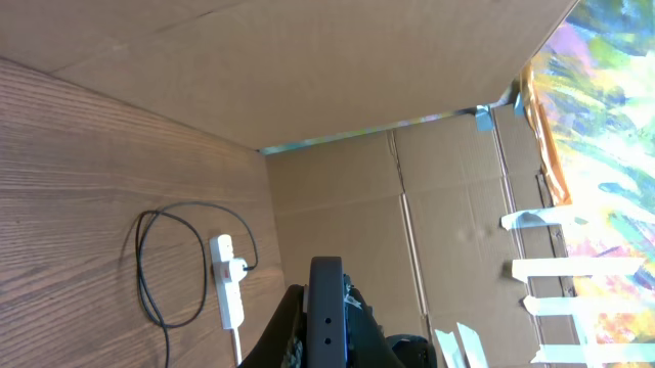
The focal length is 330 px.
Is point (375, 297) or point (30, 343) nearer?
point (30, 343)

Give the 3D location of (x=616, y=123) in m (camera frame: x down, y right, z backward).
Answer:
(-0.176, 0.823, -0.939)

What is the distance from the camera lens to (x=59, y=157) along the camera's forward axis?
444mm

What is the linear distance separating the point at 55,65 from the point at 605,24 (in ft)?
4.346

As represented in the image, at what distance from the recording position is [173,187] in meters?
0.659

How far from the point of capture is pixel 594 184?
94.0 cm

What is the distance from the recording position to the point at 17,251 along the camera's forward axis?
1.232ft

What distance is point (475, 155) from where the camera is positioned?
100.8cm

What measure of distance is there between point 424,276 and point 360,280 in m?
0.196

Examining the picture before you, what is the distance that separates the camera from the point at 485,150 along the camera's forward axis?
39.52 inches

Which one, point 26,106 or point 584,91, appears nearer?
point 26,106

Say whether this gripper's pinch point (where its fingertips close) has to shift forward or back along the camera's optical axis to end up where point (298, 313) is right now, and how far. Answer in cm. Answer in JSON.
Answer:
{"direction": "back", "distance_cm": 1.9}

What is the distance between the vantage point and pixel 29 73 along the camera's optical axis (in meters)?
0.426

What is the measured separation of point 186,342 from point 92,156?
0.367 metres

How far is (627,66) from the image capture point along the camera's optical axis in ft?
3.102

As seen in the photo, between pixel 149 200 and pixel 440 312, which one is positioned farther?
pixel 440 312

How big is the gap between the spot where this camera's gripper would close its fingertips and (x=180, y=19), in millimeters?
421

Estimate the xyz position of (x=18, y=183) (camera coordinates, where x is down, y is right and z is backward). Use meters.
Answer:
(-0.001, -0.367, -0.390)

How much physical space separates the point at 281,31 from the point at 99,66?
26.2cm

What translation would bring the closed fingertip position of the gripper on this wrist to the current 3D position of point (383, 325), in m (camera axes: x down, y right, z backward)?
(0.406, 0.172, -0.939)

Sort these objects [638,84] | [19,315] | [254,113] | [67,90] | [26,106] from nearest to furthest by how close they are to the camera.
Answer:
[19,315]
[26,106]
[67,90]
[254,113]
[638,84]

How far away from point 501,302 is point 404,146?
54.4 centimetres

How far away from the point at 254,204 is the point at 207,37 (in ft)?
2.058

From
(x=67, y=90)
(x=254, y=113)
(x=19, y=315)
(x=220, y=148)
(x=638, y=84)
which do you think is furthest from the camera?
(x=638, y=84)

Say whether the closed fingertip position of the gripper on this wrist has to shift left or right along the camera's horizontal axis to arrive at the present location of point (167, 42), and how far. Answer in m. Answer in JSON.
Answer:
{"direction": "left", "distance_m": 0.211}

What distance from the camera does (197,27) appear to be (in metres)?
0.413

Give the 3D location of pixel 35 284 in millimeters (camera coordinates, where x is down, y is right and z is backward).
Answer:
(118, -344, -386)
